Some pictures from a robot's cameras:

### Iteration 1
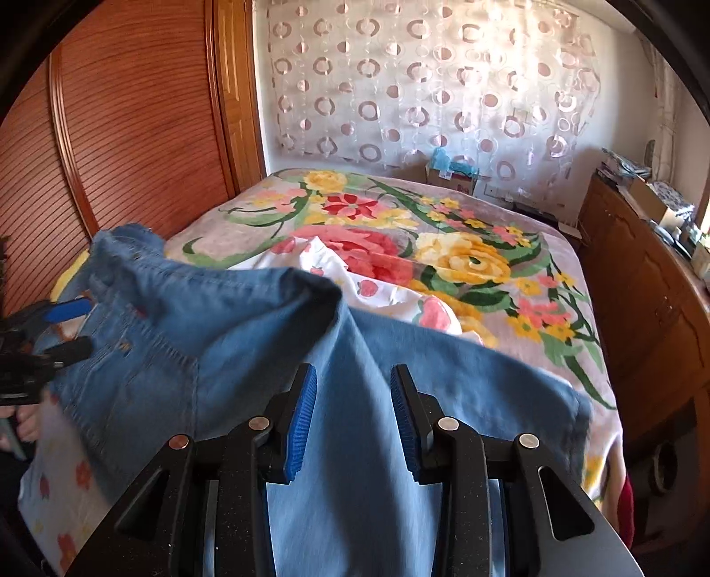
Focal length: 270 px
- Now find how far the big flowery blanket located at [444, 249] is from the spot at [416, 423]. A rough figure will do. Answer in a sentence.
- From the spot at [416, 423] to the big flowery blanket located at [444, 249] it is 31 inches.
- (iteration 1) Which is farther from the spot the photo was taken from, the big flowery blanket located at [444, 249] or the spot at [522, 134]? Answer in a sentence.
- Between the big flowery blanket located at [444, 249] and the spot at [522, 134], the one lying at greater depth is the spot at [522, 134].

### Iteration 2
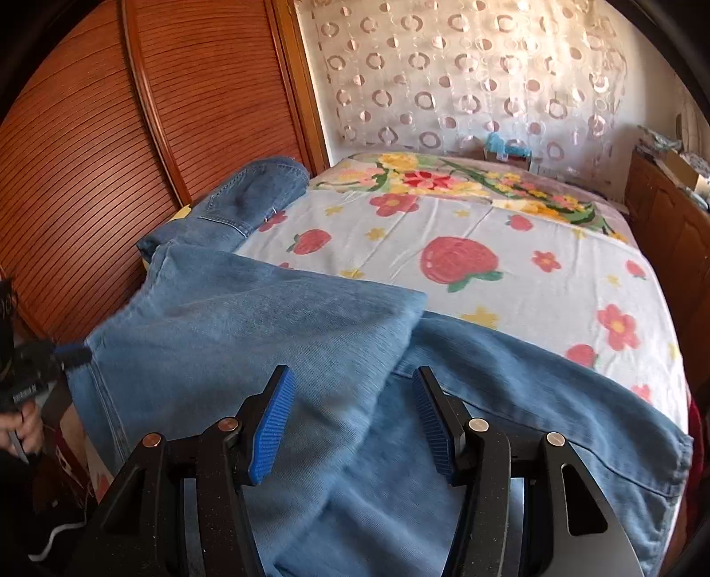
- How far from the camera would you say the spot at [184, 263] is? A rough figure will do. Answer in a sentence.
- Measured from the camera, the spot at [184, 263] is 10 inches away.

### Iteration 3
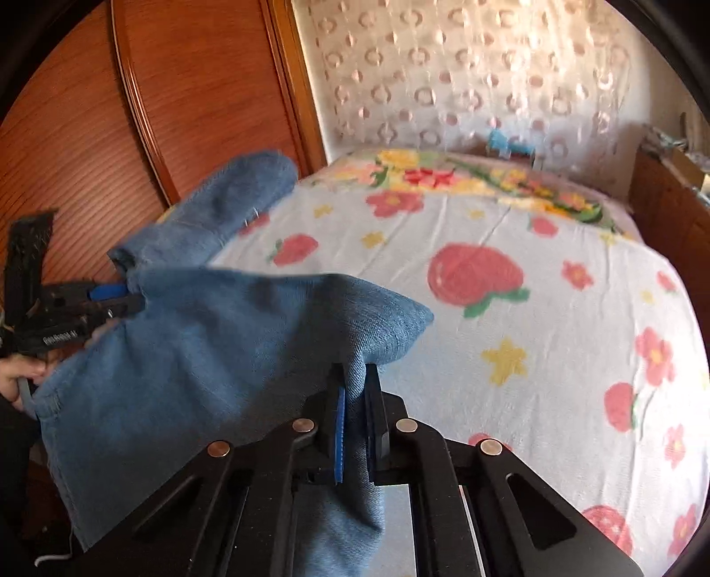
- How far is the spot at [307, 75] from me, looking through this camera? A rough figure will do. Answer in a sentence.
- In this image, the depth of the spot at [307, 75] is roughly 58 inches.
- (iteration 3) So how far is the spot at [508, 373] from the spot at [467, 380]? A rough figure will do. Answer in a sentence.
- Taking depth into account, the spot at [508, 373] and the spot at [467, 380] are 1 inch apart.
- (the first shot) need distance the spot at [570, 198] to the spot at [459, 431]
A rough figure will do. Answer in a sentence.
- Going straight from the spot at [570, 198] to the spot at [459, 431] covers 76 inches.
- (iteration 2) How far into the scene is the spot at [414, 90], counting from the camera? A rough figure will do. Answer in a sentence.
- In camera coordinates, the spot at [414, 90] has a depth of 56 inches.
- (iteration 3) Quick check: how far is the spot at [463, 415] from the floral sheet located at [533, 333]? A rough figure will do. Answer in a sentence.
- The spot at [463, 415] and the floral sheet located at [533, 333] are 3 inches apart.
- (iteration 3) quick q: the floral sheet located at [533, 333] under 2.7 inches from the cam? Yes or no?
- No.
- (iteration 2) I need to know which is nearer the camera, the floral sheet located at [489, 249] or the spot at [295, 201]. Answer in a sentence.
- Of the floral sheet located at [489, 249] and the spot at [295, 201], the lower depth value goes to the floral sheet located at [489, 249].
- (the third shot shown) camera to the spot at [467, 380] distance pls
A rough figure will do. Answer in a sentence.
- The spot at [467, 380] lies at roughly 6 inches from the camera.
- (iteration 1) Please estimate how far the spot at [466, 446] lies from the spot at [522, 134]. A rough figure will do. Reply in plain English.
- Straight-line distance, the spot at [466, 446] to the spot at [522, 134]: 71 inches.
